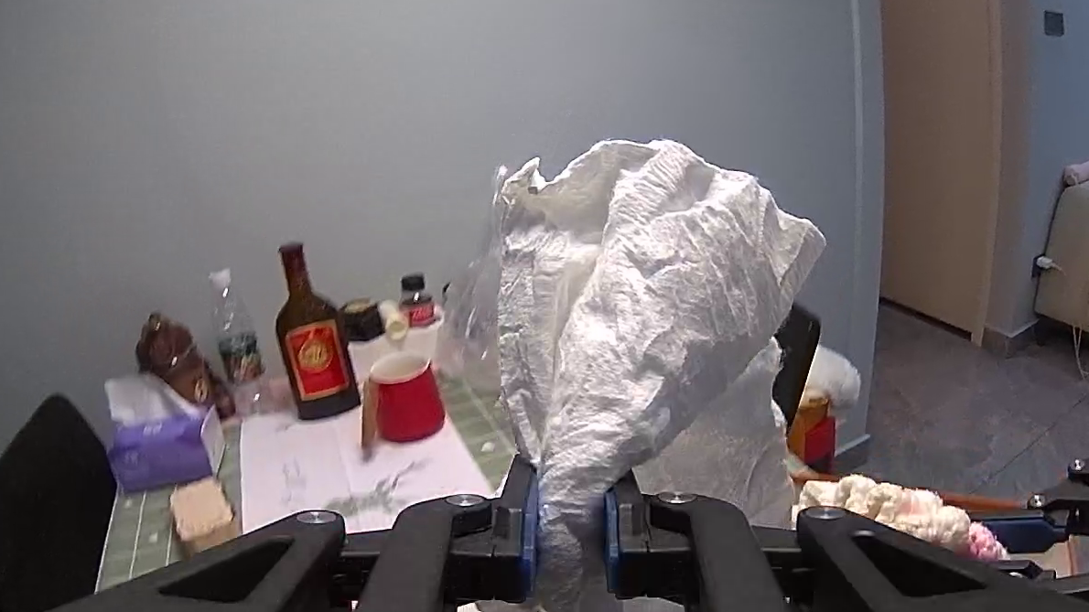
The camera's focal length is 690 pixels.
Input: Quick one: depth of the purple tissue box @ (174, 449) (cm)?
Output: 75.9 cm
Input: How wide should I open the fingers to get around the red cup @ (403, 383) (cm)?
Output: 8.1 cm
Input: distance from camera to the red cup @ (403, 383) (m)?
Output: 0.828 m
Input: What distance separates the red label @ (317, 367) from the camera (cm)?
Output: 90.4 cm
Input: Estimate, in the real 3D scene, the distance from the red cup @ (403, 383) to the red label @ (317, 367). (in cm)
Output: 16.5 cm
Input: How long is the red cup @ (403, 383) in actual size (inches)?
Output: 4.6 in
